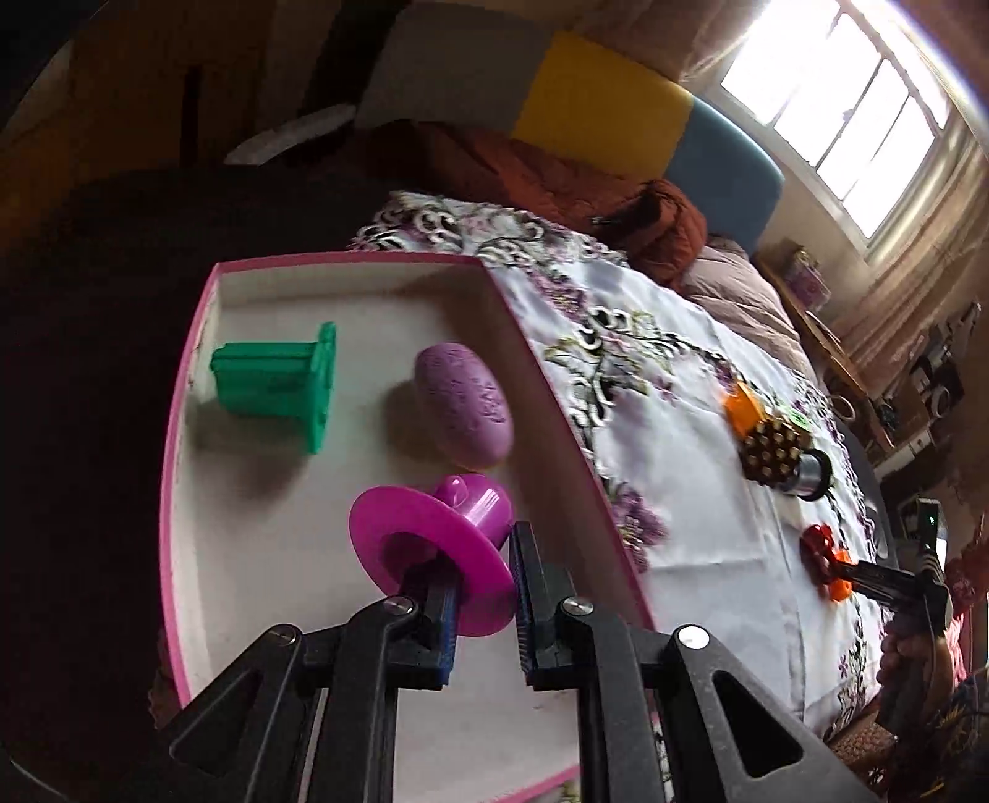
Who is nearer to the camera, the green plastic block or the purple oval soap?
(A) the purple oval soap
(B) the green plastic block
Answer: B
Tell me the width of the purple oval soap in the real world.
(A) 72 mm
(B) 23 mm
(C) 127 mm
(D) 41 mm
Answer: D
